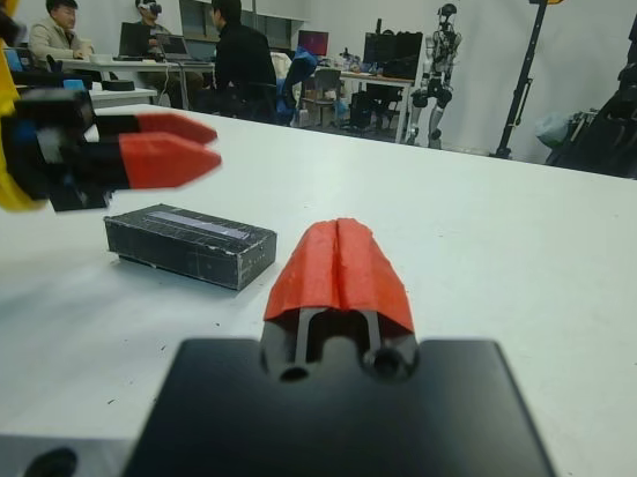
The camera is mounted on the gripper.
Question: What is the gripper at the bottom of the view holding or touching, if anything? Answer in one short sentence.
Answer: It doesn't appear to be holding anything; its red fingertips are closed together.

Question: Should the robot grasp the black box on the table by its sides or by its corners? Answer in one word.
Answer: Sides

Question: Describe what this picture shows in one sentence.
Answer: A gripper with red fingertips is over a white table with a black box on it, while a second red-tipped gripper reaches in from the left and people sit at desks in the background.

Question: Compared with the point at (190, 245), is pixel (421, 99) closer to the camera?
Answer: nope

